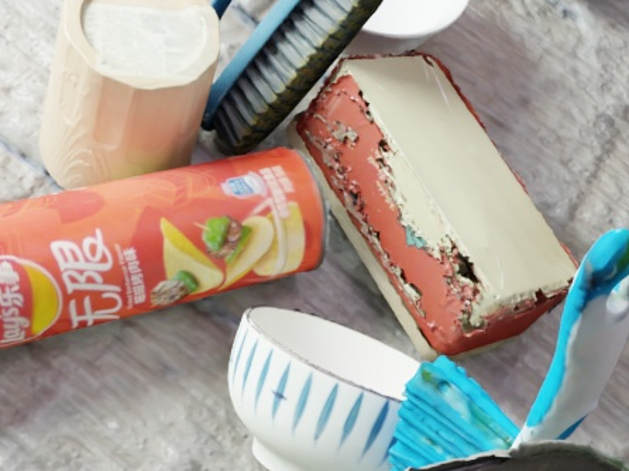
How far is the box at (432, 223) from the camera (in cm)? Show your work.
Edges: (340, 61), (519, 334)
Actual size ~ 17.8 cm
Apparent size = sqrt((519 - 340)**2 + (334 - 61)**2) = 326 px
Focal length ~ 1290 px
Depth = focal length * actual size / apparent size = 1290 * 17.8 / 326 = 70.4 cm
